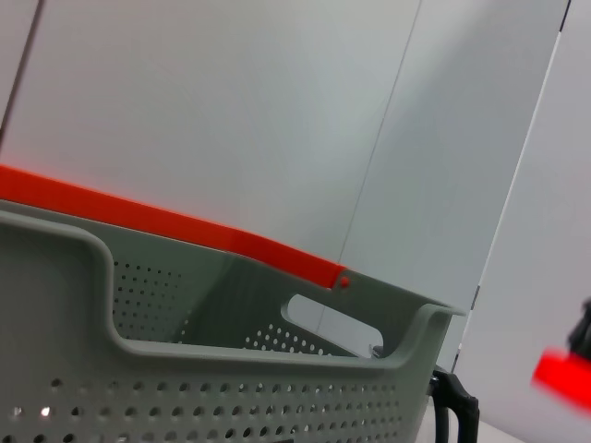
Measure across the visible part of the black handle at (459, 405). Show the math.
Physical size ≈ 4.1 cm
Edge pixels: (434, 405), (477, 405)
Size in pixels = 477 − 434 = 43 px
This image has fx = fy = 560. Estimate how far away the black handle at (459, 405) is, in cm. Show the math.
Depth = focal length × physical size ÷ size in pixels = 560 × 4.1 ÷ 43 = 53.4 cm
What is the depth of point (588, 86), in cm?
88.6
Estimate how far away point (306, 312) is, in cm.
68.5
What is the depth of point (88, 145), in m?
0.44
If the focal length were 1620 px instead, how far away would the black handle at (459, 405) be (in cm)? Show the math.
Depth = focal length × physical size ÷ size in pixels = 1620 × 4.1 ÷ 43 = 154.5 cm
